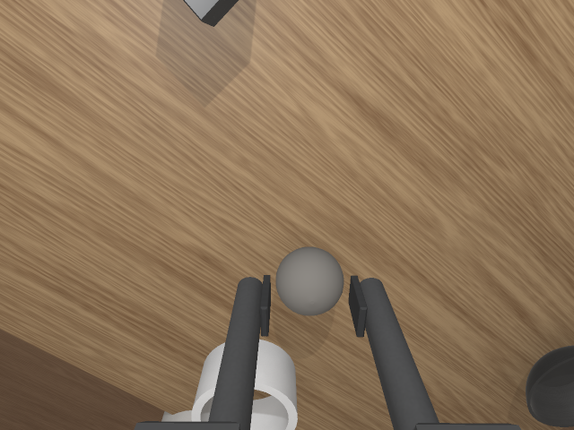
Seen from the camera, the bowl located at x=552, y=388 lies at a depth of 354 mm.
The z-distance from the camera to the spot at pixel x=70, y=124 is 245 mm.
The ball located at x=309, y=281 has a depth from the camera of 244 mm.
